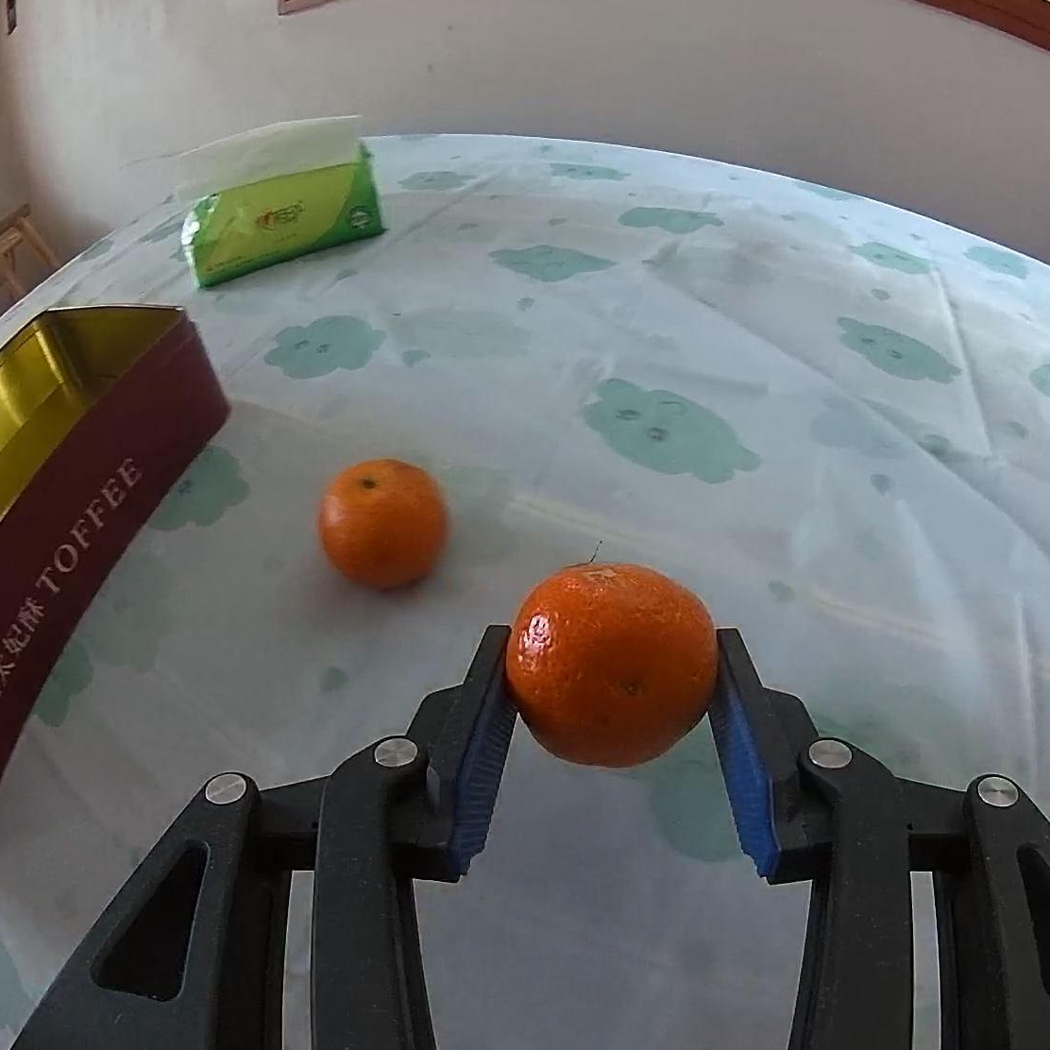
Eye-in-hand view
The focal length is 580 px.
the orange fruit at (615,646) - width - 4 centimeters
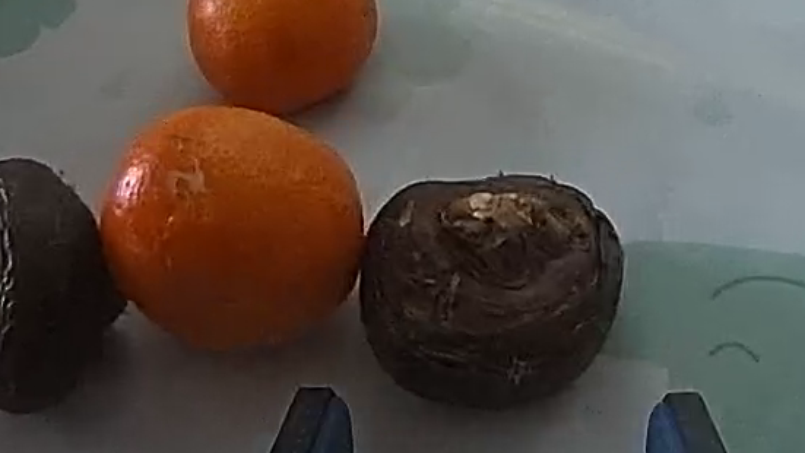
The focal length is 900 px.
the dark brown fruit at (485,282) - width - 4 centimeters
